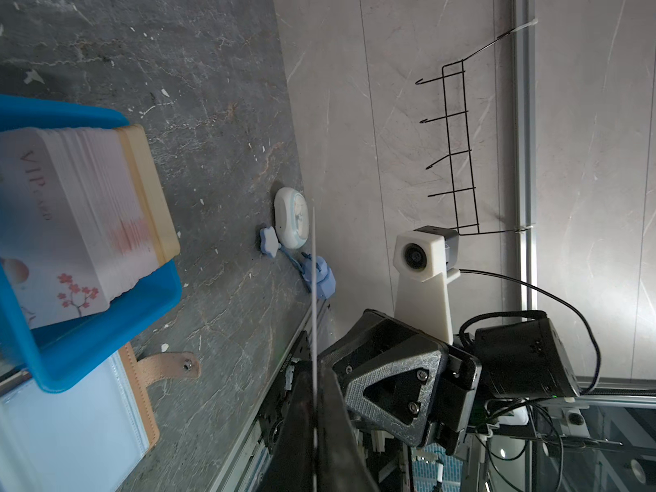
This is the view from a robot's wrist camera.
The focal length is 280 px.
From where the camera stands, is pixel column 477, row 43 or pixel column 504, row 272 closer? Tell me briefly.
pixel column 477, row 43

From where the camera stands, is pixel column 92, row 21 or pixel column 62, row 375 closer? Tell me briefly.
pixel column 62, row 375

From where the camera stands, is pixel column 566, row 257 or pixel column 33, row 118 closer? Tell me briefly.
pixel column 33, row 118

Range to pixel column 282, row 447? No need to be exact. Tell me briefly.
About 68 mm from the camera.

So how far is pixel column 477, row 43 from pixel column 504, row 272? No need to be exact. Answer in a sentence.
I get 457 mm.

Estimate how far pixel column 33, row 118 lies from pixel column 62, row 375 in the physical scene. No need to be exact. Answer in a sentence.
I'd say 121 mm.

